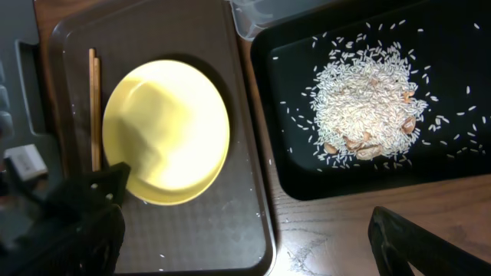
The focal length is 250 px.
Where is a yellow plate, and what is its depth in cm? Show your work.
Location: (166, 127)
Edges: (166, 60), (166, 205)
Size in pixels = 205 − 60 = 145 px
Real size ≈ 19.3 cm
Depth = focal length × real size ÷ size in pixels = 250 × 19.3 ÷ 145 = 33.3 cm
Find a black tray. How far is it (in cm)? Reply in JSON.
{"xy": [450, 48], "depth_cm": 24.9}
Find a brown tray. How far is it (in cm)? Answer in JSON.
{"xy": [209, 234], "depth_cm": 33.1}
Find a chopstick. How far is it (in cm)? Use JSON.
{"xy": [94, 61], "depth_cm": 36.7}
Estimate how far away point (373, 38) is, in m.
0.268
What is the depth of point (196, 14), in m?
0.324
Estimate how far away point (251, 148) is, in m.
0.308
